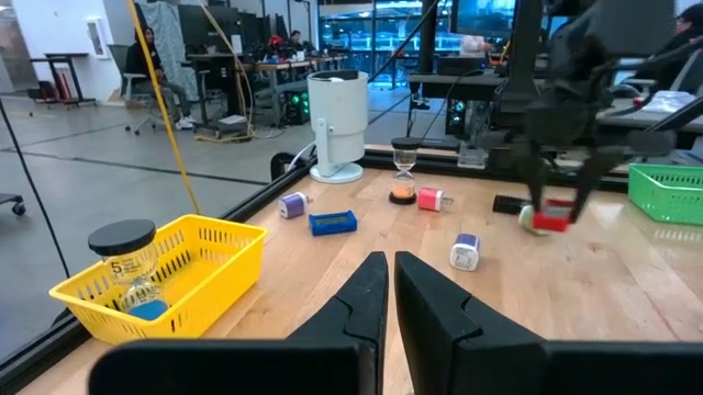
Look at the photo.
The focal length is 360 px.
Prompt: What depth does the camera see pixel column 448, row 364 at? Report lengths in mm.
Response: In camera coordinates, pixel column 448, row 364 has a depth of 62 millimetres.

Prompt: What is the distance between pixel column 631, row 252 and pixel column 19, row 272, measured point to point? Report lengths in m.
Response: The distance from pixel column 631, row 252 to pixel column 19, row 272 is 2.452 metres.

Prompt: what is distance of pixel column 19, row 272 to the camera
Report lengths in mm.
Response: From the lens, pixel column 19, row 272 is about 1778 millimetres away.

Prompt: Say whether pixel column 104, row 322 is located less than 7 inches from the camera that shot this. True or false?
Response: false

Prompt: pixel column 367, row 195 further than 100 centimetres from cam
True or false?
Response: false

